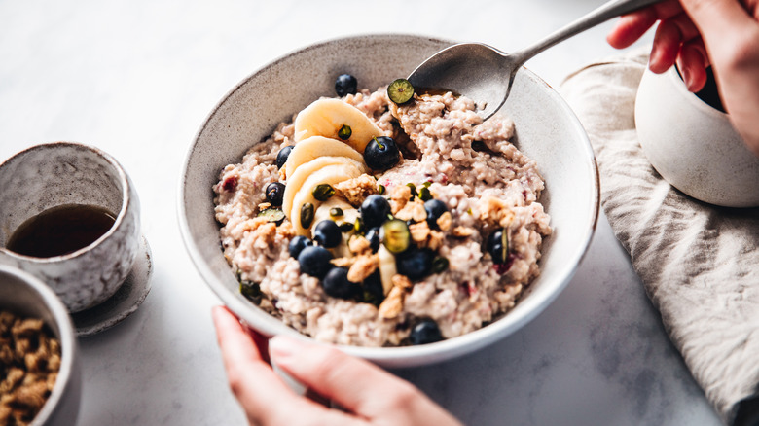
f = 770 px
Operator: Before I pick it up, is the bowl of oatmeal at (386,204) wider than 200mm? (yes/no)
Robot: no
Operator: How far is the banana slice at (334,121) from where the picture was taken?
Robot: Its depth is about 317mm.
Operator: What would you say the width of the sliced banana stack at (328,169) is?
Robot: It's about 33mm across.
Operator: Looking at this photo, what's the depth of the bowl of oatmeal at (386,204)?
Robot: Depth: 286mm.
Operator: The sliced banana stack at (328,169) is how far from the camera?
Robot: Roughly 304mm.
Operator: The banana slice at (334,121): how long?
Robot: Around 35mm, longest side.
